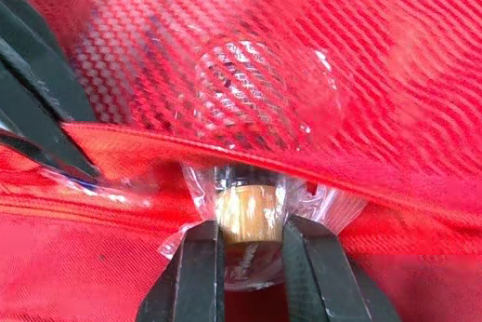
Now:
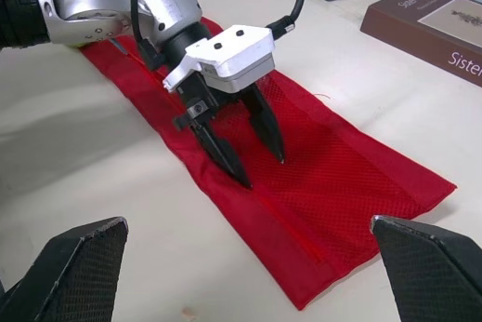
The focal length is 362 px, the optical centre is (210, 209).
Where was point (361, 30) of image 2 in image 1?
out of view
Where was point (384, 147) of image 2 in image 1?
out of view
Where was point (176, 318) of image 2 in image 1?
out of view
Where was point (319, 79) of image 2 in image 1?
out of view
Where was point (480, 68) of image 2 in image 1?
out of view
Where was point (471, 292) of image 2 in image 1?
on the gripper
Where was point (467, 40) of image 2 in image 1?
out of view
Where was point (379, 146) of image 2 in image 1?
out of view
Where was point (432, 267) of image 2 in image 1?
on the gripper
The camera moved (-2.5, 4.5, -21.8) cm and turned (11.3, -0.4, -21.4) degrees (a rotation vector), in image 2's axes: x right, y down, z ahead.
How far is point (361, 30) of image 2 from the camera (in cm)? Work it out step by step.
Match in image 1: out of view, so can't triangulate
Depth by eye ≈ 50.8 cm
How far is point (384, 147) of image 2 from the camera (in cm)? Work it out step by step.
Match in image 1: out of view, so can't triangulate
Depth by eye ≈ 35.4 cm
